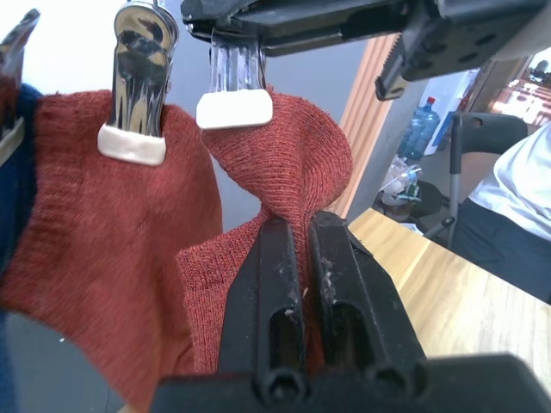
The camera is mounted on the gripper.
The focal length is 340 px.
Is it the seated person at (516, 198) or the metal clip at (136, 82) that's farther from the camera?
the seated person

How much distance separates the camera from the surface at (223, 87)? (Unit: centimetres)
about 10.0 cm

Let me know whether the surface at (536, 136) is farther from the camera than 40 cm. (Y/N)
Y

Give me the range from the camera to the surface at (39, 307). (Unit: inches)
about 4.6 in

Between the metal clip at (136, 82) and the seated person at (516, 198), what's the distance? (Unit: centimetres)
about 96.1 cm

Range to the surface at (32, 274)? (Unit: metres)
about 0.117 m

